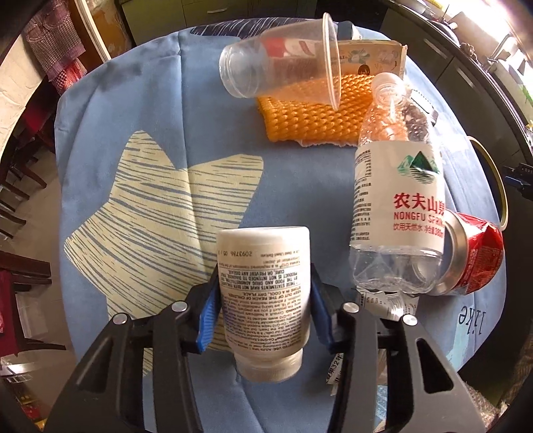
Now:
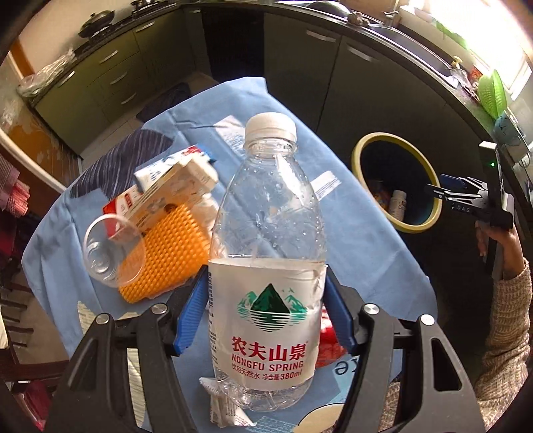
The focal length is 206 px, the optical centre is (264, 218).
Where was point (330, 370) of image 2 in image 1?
[457, 313]
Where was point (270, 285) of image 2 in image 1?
moved
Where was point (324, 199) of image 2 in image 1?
[462, 151]
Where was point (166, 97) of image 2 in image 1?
hidden
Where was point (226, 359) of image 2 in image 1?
moved
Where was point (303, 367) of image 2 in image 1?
moved
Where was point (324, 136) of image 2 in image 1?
hidden
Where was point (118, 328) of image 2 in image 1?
on the gripper
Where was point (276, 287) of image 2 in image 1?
moved
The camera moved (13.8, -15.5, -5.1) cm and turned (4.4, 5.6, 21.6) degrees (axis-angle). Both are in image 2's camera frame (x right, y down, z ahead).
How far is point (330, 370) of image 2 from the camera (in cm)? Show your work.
Same point in image 1: (457, 313)
Lens distortion: too large to triangulate
Depth: about 19.1 cm
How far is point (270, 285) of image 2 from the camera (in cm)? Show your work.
Same point in image 1: it moved, so can't triangulate
Depth: about 8.4 cm
